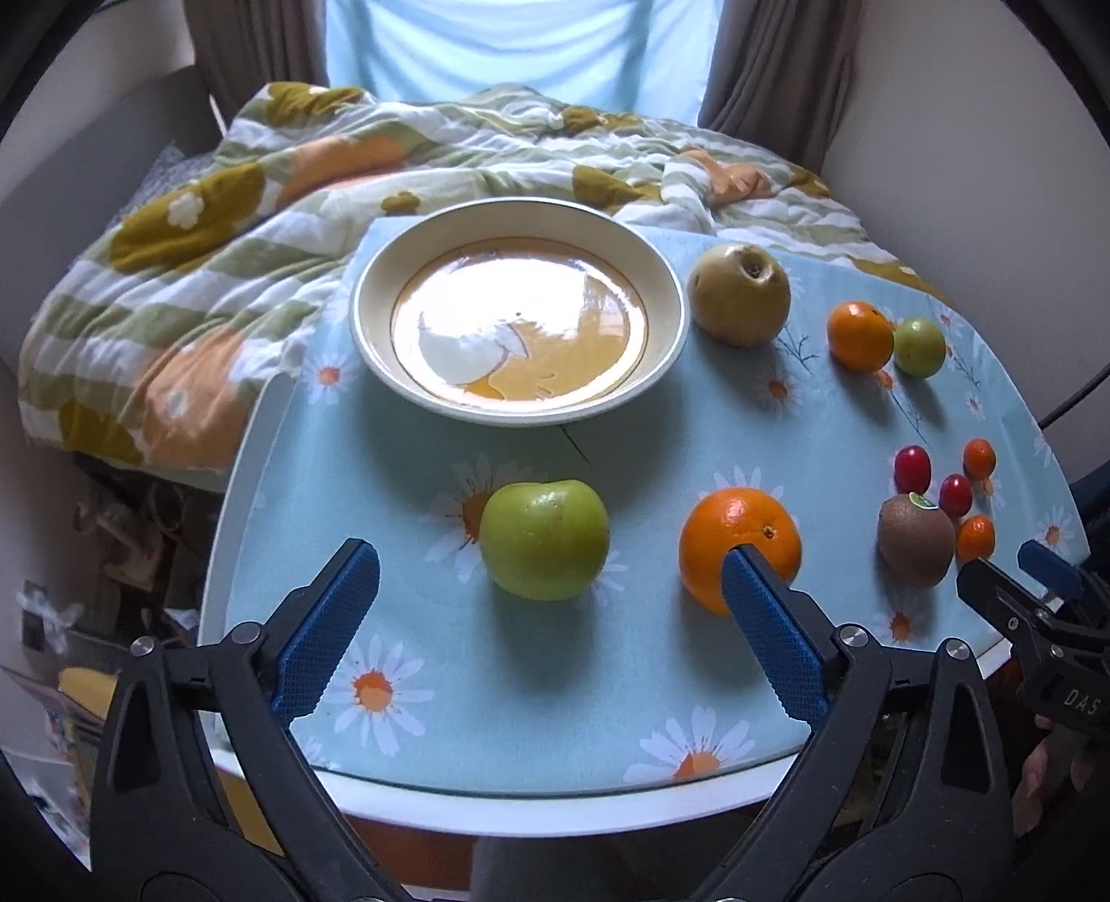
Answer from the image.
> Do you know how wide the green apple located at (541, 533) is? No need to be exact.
49 mm
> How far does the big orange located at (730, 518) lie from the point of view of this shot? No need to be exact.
162 mm
